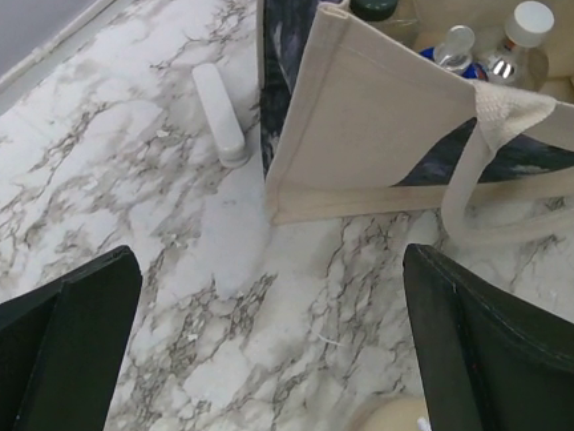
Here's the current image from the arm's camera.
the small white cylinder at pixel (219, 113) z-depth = 49.9cm
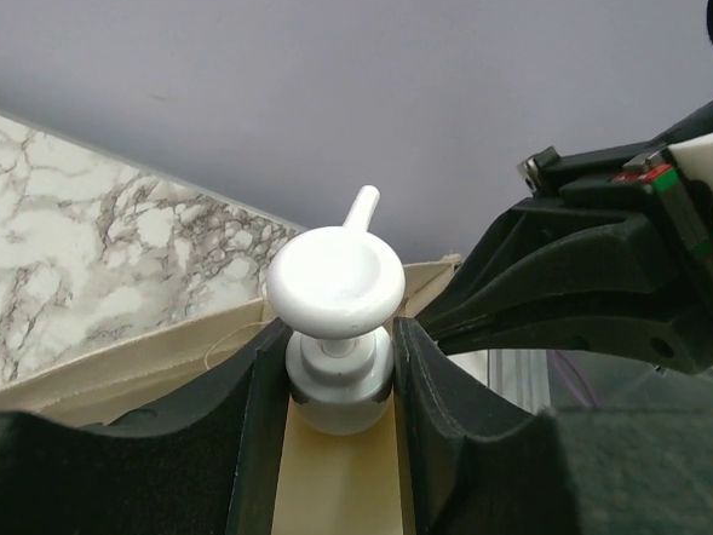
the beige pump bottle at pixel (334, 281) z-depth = 10.0cm
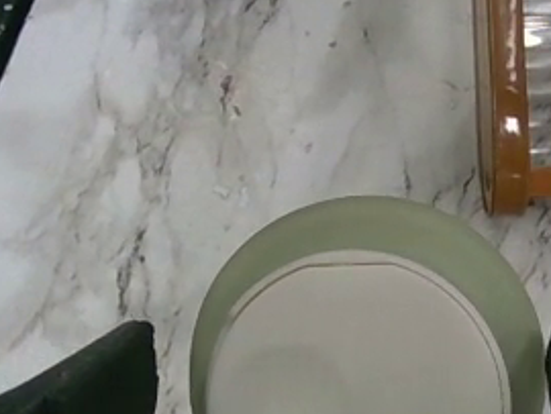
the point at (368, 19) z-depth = 27.7cm
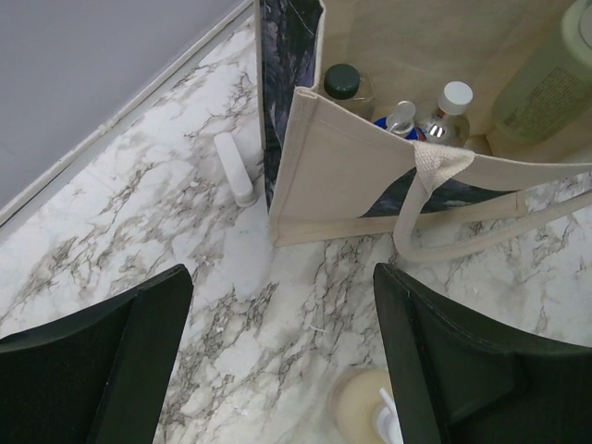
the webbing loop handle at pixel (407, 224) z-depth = 27.7cm
